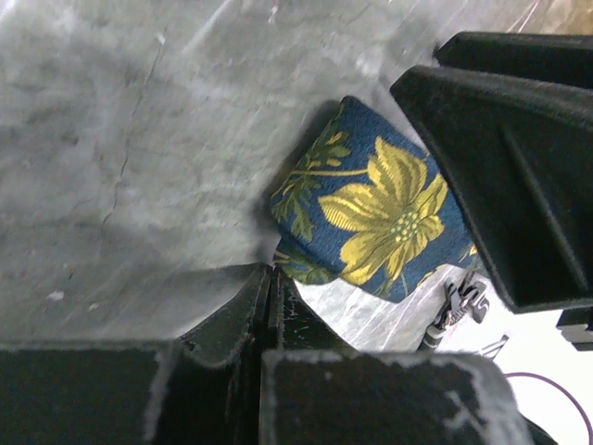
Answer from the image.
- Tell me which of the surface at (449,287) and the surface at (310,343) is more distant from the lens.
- the surface at (449,287)
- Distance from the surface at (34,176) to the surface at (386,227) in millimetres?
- ~92 millimetres
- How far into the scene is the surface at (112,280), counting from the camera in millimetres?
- ~109 millimetres
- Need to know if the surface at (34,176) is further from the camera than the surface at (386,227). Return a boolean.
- false
